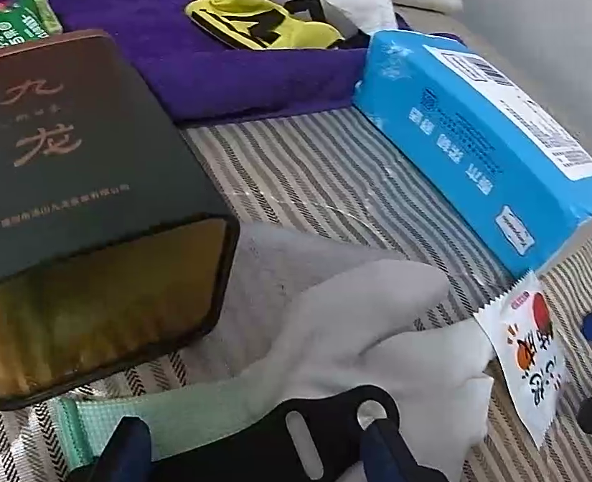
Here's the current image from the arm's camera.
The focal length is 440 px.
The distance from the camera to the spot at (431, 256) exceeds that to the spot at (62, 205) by 115mm.
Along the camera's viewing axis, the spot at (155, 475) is 103mm out.
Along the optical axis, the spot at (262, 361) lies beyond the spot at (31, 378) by 29mm.
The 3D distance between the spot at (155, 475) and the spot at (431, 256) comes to 155mm.
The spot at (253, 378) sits 129mm from the camera.
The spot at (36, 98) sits 113mm from the camera.
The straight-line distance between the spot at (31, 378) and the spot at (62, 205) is 54mm.
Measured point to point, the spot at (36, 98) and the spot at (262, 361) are 109mm apart.
